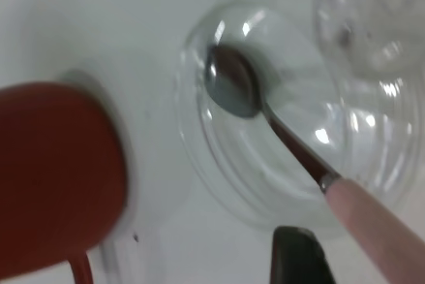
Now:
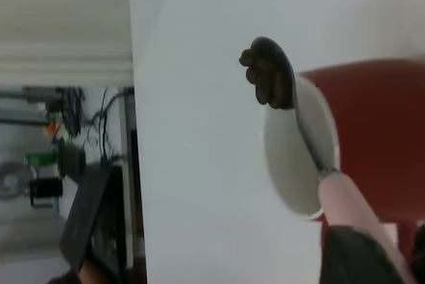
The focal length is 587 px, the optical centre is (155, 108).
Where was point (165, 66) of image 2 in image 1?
out of view
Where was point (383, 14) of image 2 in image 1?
[29, 37]
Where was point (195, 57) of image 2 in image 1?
out of view
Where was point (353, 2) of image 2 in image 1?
[4, 28]
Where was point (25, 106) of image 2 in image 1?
out of view
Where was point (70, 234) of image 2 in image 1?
out of view
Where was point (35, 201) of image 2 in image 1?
out of view
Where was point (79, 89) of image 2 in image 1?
out of view
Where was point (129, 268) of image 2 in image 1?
out of view
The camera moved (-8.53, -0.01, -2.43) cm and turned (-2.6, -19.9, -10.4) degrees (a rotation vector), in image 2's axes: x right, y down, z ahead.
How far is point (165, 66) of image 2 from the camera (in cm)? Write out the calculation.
Match in image 1: out of view, so can't triangulate
Depth ≈ 78.1 cm
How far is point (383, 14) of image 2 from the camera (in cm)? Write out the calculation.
Match in image 1: (29, 37)
Lens distortion: small
With the camera's turn undone = (29, 37) rotated by (2.6, 19.9, 10.4) degrees = (251, 7)
Parallax in x = 251 − 383 = -132 px
Pixels from centre = 251 − 155 = 96 px
Depth = (focal length × move right − pixels from centre × move ahead) ÷ parallax = (587 × (-8.53) − 96 × (-2.43)) ÷ (-132) = (-5007.11 − (-233.28)) ÷ (-132) = -4773.83 ÷ (-132) = 36.2 cm
